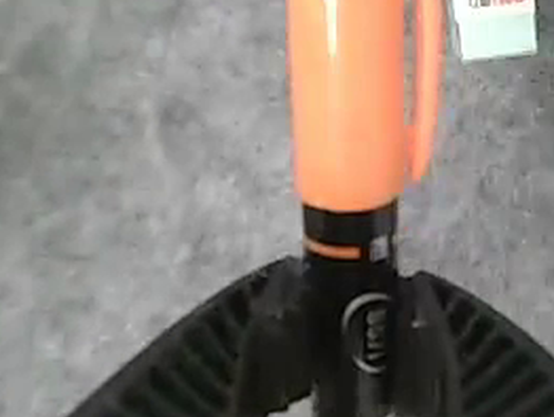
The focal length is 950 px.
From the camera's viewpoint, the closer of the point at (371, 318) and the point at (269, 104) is the point at (371, 318).
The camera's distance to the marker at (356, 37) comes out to 0.110 m.
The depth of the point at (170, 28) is 0.202 m.
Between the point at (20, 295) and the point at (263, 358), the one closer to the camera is the point at (263, 358).
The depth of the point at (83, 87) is 0.205 m.
